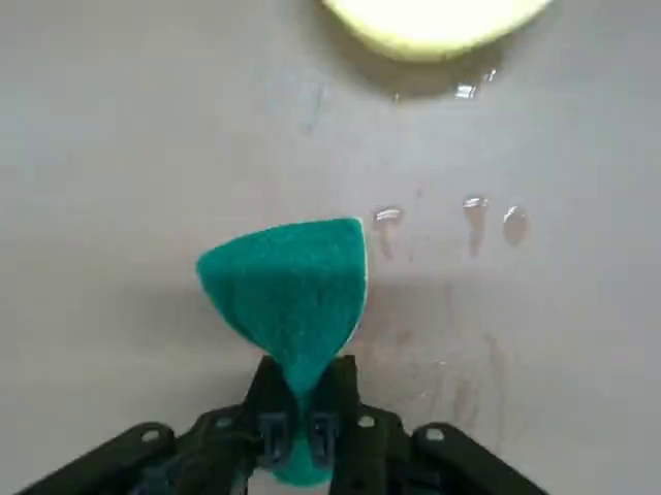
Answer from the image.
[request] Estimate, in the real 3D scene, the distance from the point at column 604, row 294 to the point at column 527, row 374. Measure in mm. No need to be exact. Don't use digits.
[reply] Fifty-seven millimetres.
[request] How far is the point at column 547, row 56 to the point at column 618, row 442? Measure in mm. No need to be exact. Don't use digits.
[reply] Two hundred three millimetres.
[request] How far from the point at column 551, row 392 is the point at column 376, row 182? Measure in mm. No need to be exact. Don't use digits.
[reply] One hundred forty-four millimetres.
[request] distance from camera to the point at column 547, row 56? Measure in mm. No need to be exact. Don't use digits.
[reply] One hundred ninety-five millimetres.
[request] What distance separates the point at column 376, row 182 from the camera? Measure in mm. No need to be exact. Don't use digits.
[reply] Two hundred five millimetres.
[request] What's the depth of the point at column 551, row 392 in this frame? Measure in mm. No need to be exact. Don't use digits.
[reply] Two hundred nine millimetres.
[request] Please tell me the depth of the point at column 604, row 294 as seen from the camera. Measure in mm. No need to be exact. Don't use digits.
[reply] Two hundred three millimetres.
